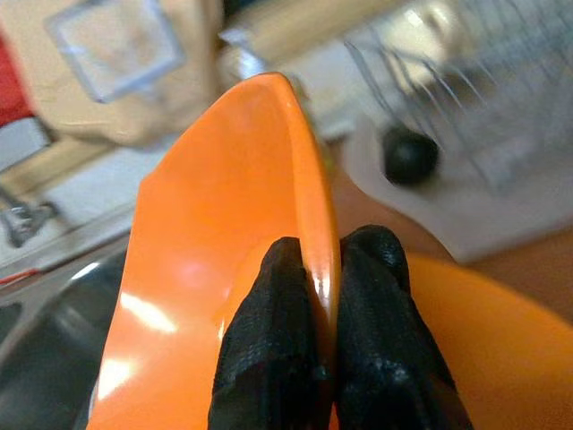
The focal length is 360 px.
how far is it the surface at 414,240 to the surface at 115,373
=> 224 mm
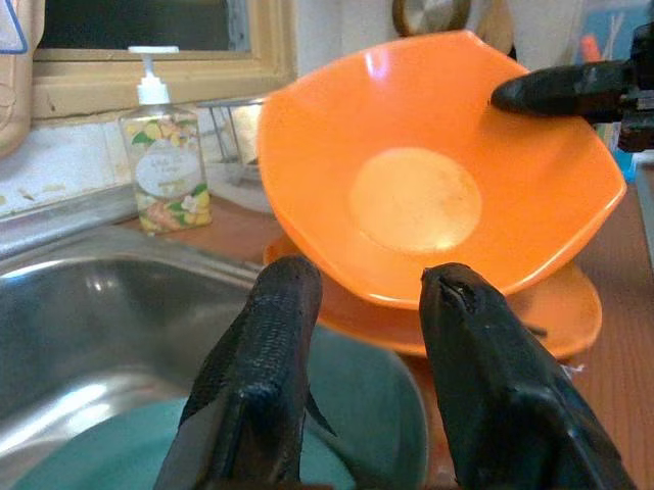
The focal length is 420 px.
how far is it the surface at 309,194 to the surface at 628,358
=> 216 mm
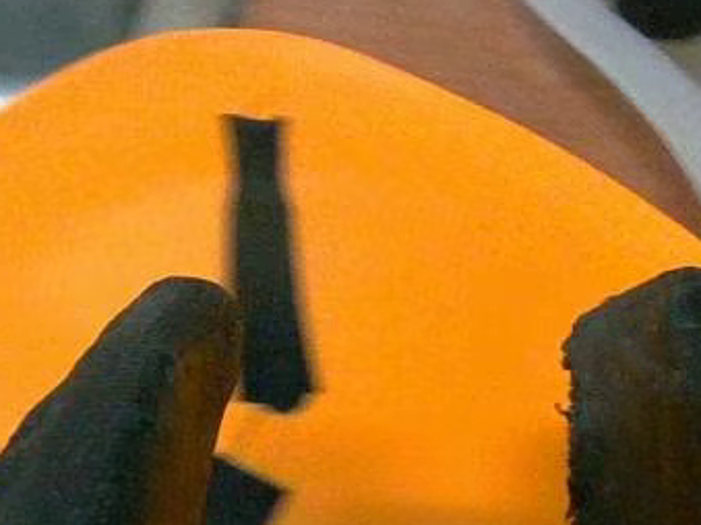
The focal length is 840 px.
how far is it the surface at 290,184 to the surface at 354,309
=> 44 mm
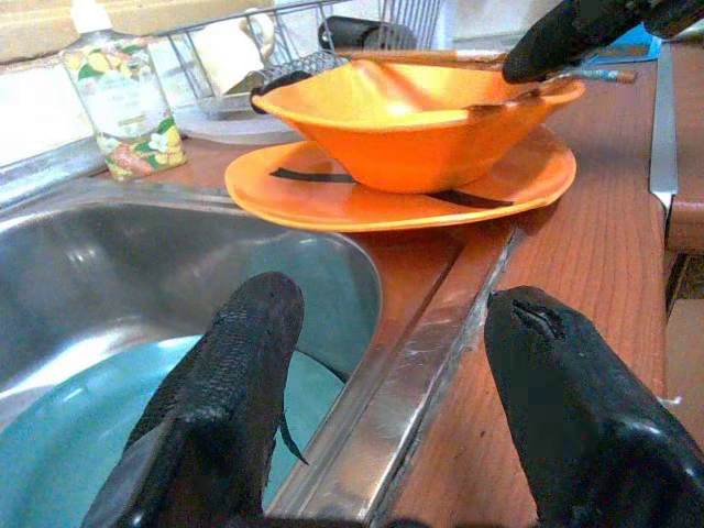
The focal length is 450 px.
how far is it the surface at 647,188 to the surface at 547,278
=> 119 mm
